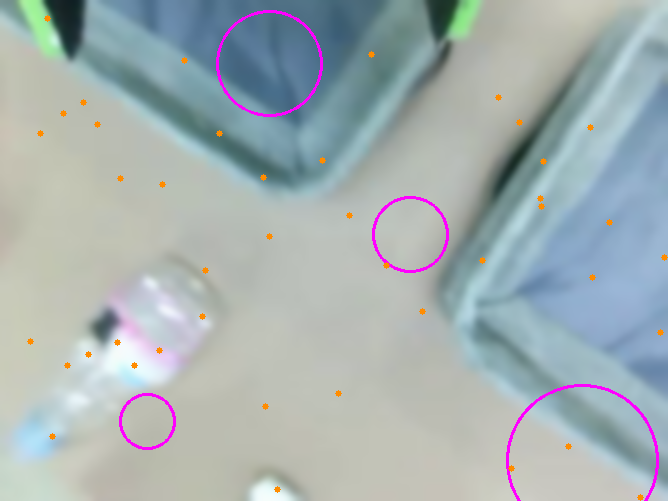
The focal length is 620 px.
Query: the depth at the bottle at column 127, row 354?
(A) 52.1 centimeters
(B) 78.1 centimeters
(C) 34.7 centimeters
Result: C
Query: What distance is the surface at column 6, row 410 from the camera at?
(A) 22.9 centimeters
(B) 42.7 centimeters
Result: B
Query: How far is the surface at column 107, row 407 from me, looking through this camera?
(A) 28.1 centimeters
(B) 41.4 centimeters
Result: B
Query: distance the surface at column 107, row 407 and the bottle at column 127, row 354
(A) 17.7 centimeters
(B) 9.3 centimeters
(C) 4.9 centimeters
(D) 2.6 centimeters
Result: B
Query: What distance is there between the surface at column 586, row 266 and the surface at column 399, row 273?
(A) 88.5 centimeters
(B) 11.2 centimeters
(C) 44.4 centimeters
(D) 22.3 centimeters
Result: B
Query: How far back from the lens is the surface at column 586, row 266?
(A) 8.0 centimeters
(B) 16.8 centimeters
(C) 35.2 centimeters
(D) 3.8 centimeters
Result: C
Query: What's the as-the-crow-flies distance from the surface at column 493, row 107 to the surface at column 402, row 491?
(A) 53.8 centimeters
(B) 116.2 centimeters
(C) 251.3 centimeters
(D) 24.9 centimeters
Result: D
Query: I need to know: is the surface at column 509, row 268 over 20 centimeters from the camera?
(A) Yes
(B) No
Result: A
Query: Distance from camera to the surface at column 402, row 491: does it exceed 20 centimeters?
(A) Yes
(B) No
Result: A
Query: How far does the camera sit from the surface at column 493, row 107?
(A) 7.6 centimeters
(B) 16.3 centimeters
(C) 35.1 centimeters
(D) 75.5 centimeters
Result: C
